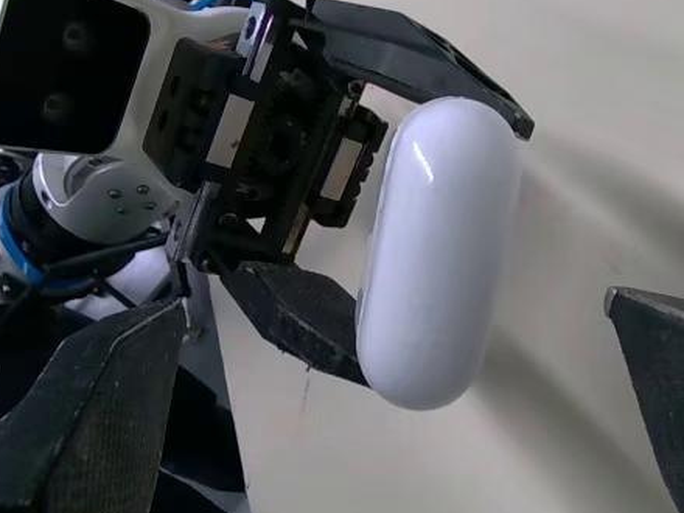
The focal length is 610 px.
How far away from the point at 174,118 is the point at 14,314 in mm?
229

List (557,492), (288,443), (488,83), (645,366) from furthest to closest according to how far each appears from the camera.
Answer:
(288,443), (557,492), (488,83), (645,366)

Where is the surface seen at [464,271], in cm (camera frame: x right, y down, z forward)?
(1.9, 0.2, 9.2)

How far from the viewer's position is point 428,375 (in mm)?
96

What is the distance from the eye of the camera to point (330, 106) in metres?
0.18

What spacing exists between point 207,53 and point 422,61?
6.6cm

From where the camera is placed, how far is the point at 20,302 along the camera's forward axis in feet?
1.11

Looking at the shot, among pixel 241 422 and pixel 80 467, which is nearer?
pixel 80 467

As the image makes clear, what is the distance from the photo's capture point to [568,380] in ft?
0.58

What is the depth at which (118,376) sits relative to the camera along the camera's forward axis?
7.4 centimetres

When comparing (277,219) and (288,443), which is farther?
(288,443)

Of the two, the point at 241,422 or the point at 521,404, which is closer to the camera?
the point at 521,404

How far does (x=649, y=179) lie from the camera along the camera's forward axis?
0.19 metres

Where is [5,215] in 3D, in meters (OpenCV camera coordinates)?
(-0.183, -0.022, 0.331)

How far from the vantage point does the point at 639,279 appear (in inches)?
6.93

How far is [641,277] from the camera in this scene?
17.6 centimetres

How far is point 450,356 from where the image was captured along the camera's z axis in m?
0.10

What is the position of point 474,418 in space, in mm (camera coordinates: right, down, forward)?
(42, 51, 190)

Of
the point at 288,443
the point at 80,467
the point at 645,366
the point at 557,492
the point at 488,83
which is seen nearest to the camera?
the point at 80,467

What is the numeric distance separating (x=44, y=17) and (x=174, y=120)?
1.64 inches

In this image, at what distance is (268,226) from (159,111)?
0.05m

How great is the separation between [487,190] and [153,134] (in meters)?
0.12

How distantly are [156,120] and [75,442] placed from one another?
0.13 meters
